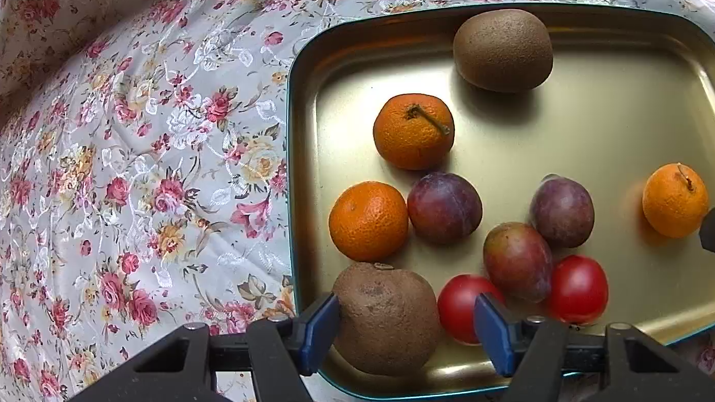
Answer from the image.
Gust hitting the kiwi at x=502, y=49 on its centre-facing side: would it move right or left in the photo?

right

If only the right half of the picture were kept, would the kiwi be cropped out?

no

